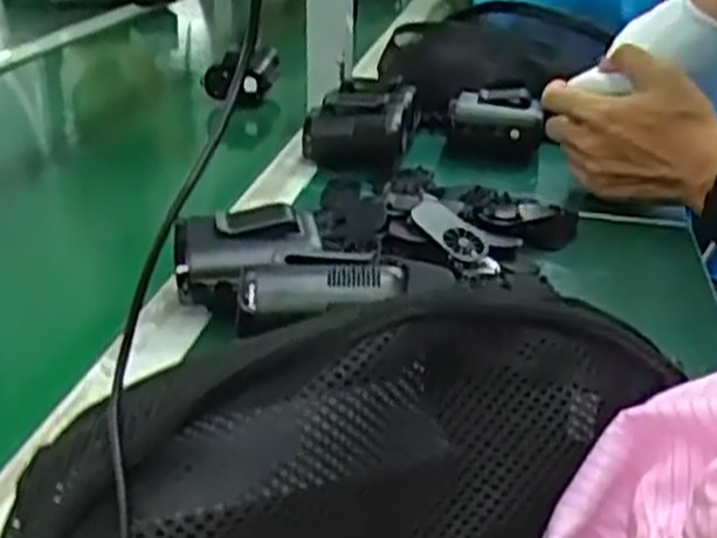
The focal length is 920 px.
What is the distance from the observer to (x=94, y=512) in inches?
11.12

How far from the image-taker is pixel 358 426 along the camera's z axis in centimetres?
30.9

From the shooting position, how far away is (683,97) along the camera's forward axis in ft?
2.180

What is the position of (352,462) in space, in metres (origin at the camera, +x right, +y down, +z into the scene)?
(-0.002, 0.065, 0.310)

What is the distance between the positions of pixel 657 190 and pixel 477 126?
18.7cm

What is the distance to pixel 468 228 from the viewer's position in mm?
608

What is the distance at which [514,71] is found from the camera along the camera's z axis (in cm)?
94.2

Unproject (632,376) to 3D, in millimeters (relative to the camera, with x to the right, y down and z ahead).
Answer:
(105, 41, 353)

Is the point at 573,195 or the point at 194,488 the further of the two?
the point at 573,195

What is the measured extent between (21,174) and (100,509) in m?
1.283

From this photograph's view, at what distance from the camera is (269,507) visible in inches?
11.80

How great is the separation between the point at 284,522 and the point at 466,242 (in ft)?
1.063

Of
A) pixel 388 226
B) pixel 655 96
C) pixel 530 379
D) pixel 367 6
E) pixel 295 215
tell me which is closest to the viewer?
pixel 530 379

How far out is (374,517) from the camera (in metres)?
0.315

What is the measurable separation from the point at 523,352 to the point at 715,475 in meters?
0.082

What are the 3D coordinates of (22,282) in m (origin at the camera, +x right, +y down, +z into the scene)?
(-0.538, 0.022, 1.477)

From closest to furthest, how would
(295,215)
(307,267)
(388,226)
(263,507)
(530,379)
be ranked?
1. (263,507)
2. (530,379)
3. (307,267)
4. (295,215)
5. (388,226)

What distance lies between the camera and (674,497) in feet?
1.021

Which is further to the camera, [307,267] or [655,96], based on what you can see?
[655,96]

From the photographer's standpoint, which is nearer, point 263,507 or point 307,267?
point 263,507

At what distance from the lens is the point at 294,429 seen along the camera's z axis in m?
0.300

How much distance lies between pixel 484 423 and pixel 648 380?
70 millimetres

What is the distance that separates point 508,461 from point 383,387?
55mm
